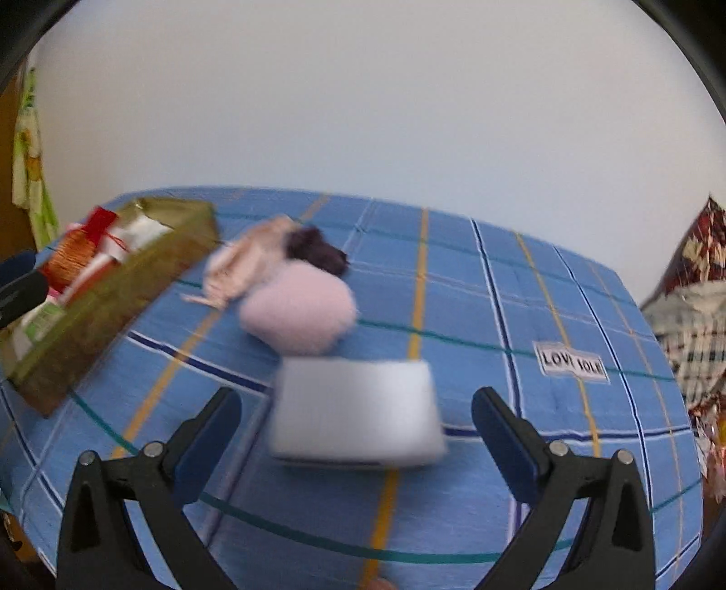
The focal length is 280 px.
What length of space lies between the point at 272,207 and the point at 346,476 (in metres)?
0.397

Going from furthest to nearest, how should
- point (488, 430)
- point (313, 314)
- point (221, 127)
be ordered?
1. point (221, 127)
2. point (313, 314)
3. point (488, 430)

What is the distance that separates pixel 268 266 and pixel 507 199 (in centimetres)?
39.2

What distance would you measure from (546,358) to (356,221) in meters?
0.287

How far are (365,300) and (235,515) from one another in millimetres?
190

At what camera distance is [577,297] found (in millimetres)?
288

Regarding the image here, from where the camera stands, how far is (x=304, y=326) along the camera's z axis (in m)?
0.180

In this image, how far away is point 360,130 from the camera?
38.9 cm

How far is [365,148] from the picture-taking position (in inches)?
16.11

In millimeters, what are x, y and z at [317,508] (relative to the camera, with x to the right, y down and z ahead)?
(-20, 100, 117)

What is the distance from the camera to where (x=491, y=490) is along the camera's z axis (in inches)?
4.91

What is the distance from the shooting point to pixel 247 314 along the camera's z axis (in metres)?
0.185

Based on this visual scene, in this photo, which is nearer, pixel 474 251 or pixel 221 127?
pixel 474 251

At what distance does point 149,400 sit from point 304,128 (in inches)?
18.03

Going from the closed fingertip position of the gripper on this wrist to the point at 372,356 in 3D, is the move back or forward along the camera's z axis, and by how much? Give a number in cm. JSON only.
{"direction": "forward", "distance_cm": 6.8}

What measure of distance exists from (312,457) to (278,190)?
484mm

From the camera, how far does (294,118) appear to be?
39.4 cm

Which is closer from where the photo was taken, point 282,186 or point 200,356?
point 200,356

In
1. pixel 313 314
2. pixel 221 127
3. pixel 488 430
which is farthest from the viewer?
pixel 221 127

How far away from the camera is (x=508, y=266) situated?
320mm

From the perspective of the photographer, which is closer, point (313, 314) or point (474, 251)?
point (313, 314)

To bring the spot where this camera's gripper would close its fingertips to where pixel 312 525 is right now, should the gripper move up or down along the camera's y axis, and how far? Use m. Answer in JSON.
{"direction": "down", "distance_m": 0.070}

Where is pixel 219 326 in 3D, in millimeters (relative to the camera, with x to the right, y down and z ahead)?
(-111, 12, 208)

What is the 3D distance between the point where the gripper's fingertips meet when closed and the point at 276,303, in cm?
8.6

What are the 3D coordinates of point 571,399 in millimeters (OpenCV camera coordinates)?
(171, 70, 171)

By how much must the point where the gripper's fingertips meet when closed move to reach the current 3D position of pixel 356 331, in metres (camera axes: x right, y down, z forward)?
(-0.002, -0.022, 0.085)

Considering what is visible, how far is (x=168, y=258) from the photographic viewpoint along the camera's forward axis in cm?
24.2
